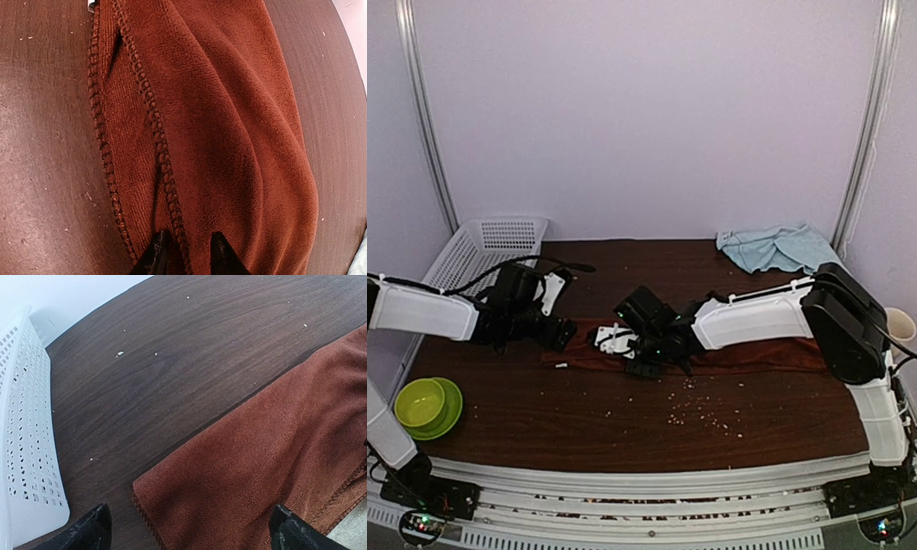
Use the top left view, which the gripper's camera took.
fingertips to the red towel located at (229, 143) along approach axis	2.8 cm
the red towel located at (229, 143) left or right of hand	right
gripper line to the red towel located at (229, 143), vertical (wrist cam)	up by 4.3 cm
